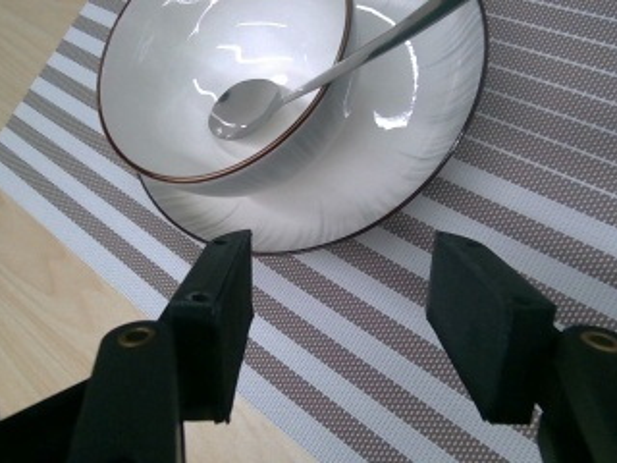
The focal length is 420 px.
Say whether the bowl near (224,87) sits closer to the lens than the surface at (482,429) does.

Nope

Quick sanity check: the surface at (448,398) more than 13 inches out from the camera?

Nope

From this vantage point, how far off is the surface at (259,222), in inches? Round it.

Approximately 8 inches

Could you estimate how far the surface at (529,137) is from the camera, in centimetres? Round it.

Approximately 19 centimetres

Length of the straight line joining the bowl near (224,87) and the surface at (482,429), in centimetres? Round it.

Approximately 19 centimetres

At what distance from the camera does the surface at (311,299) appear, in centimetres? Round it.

Approximately 20 centimetres

